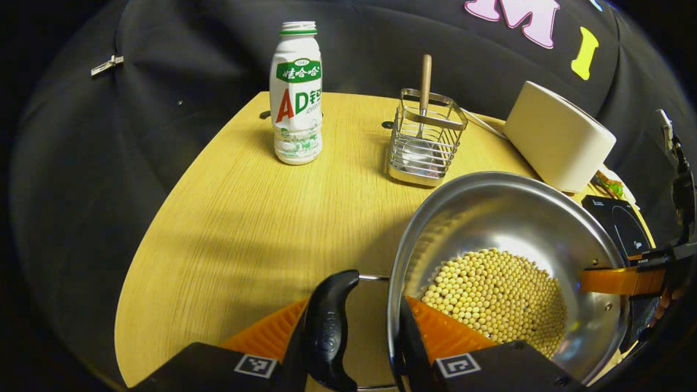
Question: The spot at pixel x=424, y=28 or the spot at pixel x=537, y=98: which one is farther away from the camera?
Answer: the spot at pixel x=424, y=28

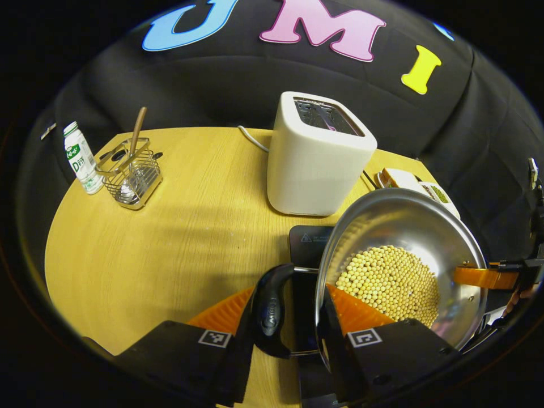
Question: The spot at pixel x=284, y=169 or the spot at pixel x=302, y=96: which one is farther away from the camera?
Answer: the spot at pixel x=302, y=96

